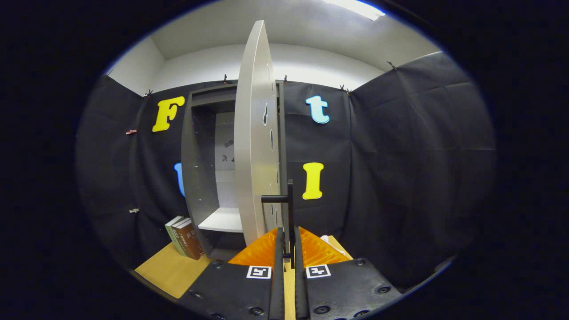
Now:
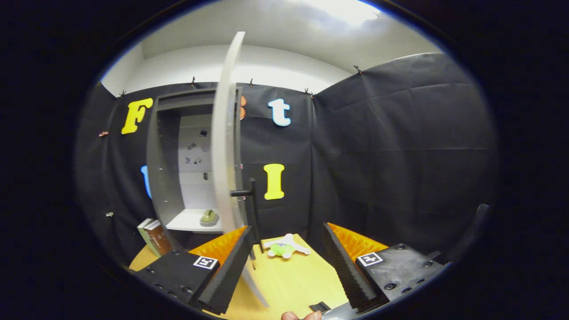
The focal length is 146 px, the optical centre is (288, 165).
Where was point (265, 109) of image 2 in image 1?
[302, 106]
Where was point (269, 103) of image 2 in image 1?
[307, 100]
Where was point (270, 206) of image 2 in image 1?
[308, 206]
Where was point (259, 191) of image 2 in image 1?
[297, 191]
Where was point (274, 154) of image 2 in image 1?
[314, 153]
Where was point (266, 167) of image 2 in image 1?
[305, 166]
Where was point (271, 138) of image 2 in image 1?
[311, 136]
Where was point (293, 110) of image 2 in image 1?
[331, 107]
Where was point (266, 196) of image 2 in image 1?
[304, 196]
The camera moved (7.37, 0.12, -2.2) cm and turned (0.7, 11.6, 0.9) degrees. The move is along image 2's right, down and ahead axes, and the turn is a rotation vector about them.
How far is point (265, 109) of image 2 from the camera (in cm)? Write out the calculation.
In image 1: (302, 106)
Lens distortion: too large to triangulate
Estimated depth ≈ 100.4 cm
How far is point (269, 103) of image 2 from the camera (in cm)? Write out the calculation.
In image 1: (307, 100)
Lens distortion: too large to triangulate
Estimated depth ≈ 100.9 cm
